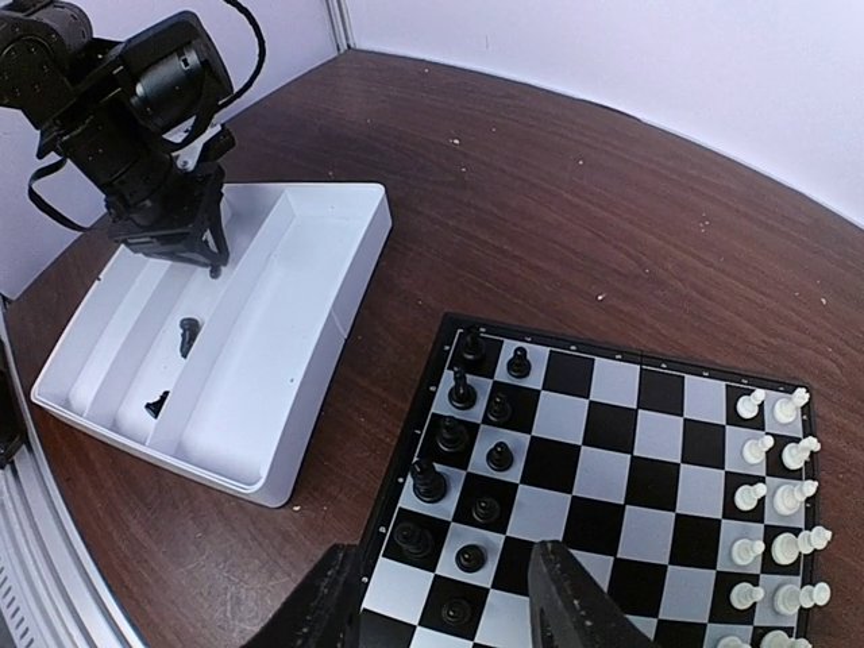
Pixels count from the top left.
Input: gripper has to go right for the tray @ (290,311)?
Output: No.
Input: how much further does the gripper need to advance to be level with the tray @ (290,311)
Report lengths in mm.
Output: 269 mm.
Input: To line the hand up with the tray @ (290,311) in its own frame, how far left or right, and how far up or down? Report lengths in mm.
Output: Left by 122 mm / down by 50 mm.
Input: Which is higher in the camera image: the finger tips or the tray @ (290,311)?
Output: The tray @ (290,311).
